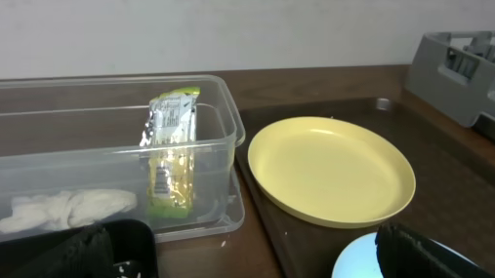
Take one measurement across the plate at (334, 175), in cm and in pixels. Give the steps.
Physical size ≈ 17.9 cm
Opposite edges: (250, 146), (410, 199)
Size in the image = √((410 − 250)² + (199 − 146)²) = 169 px
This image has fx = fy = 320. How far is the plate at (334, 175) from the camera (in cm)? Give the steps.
Depth = focal length × physical size ÷ size in the image = 320 × 17.9 ÷ 169 = 33.9 cm
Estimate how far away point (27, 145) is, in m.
0.346
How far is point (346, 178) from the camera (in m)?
0.362
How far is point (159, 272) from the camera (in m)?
0.257
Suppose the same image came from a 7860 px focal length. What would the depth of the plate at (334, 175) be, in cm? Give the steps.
Depth = focal length × physical size ÷ size in the image = 7860 × 17.9 ÷ 169 = 832.5 cm
